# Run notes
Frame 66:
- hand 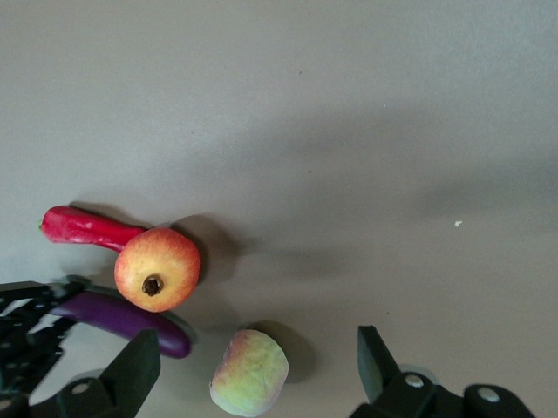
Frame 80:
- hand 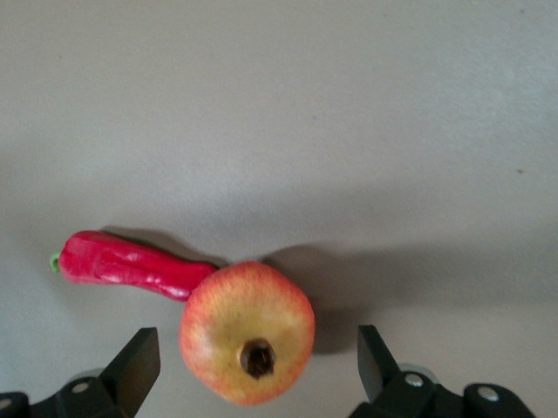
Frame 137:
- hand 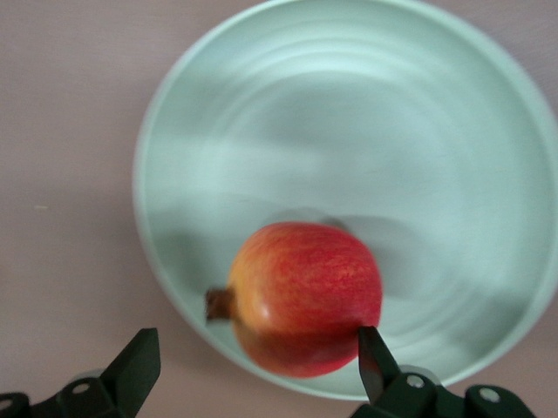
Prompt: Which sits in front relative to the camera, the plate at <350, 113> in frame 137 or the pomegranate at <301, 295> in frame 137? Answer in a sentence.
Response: In the comparison between the plate at <350, 113> in frame 137 and the pomegranate at <301, 295> in frame 137, the closer to the camera is the pomegranate.

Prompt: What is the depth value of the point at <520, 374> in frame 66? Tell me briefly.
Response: The depth of the point at <520, 374> in frame 66 is 27.3cm.

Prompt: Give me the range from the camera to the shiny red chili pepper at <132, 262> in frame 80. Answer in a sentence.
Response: Looking through the camera, the shiny red chili pepper at <132, 262> in frame 80 is about 22.6cm away.

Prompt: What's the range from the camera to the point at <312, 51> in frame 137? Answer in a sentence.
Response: From the lens, the point at <312, 51> in frame 137 is about 17.0cm away.

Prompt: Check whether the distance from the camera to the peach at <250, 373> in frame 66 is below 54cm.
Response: Yes

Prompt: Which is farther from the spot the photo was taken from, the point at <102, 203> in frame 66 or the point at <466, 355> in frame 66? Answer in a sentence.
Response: Comparing how far the point at <102, 203> in frame 66 and the point at <466, 355> in frame 66 are from the camera, the farther is the point at <102, 203> in frame 66.

